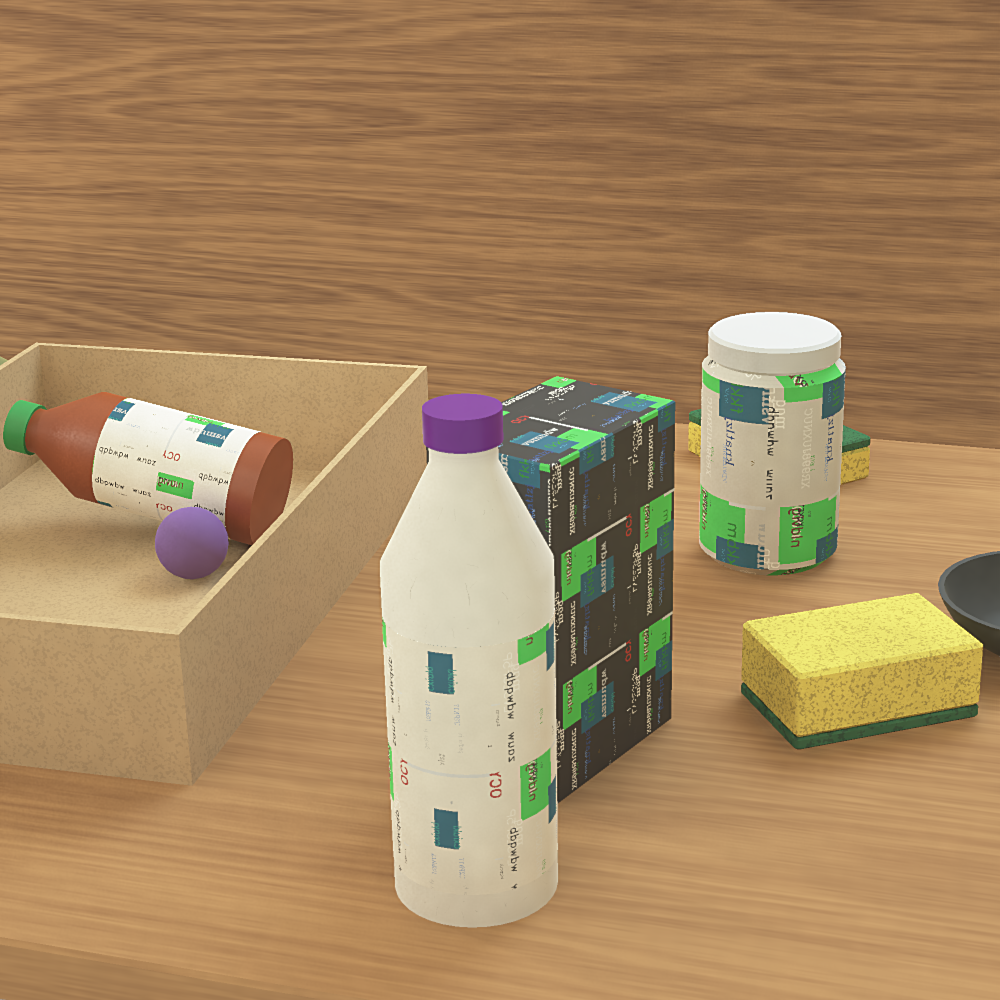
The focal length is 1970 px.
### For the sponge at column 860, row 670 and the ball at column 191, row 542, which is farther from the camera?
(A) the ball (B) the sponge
A

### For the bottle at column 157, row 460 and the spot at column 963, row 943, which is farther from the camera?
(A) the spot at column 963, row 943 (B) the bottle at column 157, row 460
B

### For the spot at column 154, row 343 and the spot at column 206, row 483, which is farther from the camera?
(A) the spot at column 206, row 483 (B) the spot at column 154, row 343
B

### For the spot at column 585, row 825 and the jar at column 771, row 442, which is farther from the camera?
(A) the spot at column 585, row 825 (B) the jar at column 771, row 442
B

